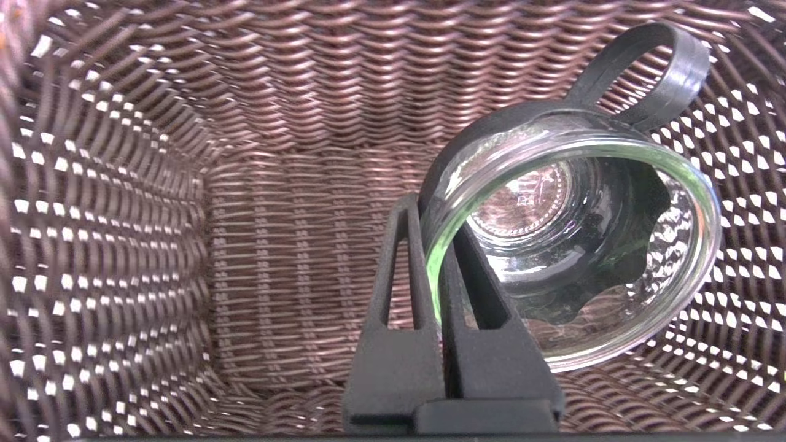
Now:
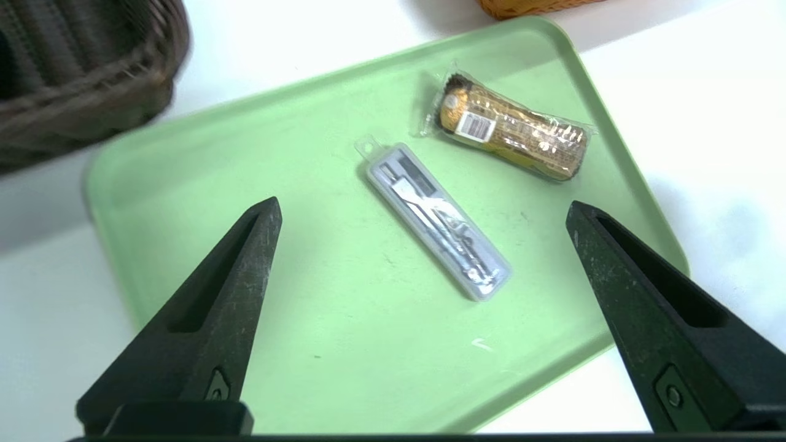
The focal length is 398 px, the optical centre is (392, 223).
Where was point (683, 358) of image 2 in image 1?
on the gripper
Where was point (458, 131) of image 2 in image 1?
out of view
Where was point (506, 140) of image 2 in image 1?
out of view
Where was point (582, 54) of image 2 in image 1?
out of view
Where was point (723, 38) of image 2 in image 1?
out of view
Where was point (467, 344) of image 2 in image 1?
out of view
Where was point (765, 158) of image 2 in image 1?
out of view
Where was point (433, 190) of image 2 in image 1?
out of view
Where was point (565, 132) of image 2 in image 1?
out of view
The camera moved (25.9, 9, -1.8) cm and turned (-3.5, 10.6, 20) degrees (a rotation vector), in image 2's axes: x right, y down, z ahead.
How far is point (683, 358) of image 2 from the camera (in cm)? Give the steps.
Match in image 1: it moves with the camera, so can't triangulate
Depth by eye ≈ 7.4 cm
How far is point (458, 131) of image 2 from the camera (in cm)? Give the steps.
Match in image 1: out of view, so can't triangulate
Depth by eye ≈ 28.9 cm
